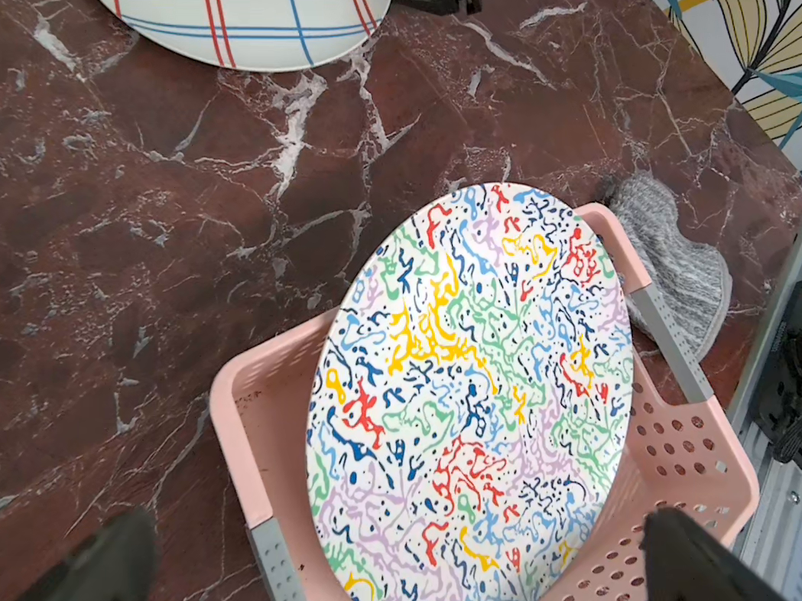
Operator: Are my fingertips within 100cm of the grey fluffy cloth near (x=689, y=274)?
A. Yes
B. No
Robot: A
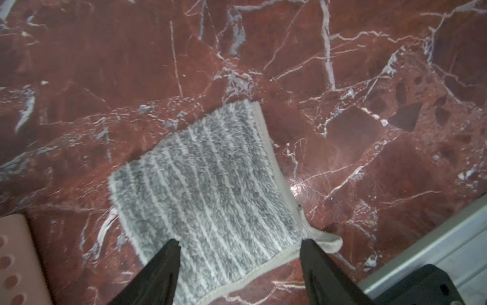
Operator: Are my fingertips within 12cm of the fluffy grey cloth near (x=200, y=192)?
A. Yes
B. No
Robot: A
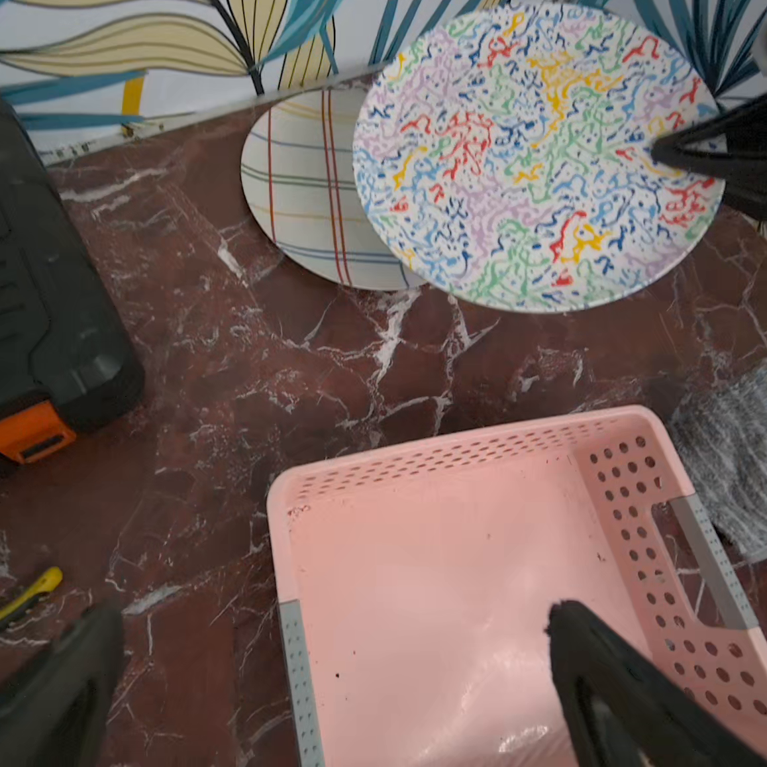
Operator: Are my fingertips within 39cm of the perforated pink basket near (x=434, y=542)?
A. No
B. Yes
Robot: B
